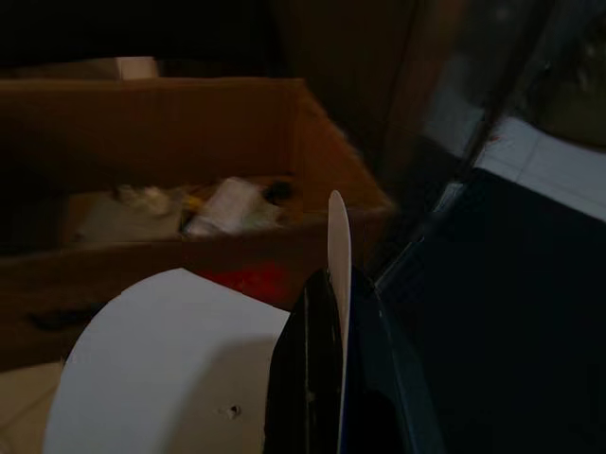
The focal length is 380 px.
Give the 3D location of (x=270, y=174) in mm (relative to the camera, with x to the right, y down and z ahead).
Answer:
(-57, -81, 658)

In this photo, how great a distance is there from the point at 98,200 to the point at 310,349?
0.586 m

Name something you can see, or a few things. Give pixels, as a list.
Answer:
- white scrap (233, 411)

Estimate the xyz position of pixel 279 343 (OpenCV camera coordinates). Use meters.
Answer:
(-0.005, 0.025, 0.079)

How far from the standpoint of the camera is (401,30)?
0.523 m

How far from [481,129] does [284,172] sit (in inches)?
30.45

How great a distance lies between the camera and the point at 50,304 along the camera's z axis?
0.333m

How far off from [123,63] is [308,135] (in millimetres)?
336

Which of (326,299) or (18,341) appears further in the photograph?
(18,341)

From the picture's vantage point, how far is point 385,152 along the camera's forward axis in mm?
637

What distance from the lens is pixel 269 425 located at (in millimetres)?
66

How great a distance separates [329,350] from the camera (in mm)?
72

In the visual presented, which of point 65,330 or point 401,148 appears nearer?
point 65,330

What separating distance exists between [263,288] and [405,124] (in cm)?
34.4

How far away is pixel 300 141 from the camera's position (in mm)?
592

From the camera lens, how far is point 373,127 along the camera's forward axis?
0.631 meters

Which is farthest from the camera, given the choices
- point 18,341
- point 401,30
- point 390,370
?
point 401,30

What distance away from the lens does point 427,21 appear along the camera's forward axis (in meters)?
0.493
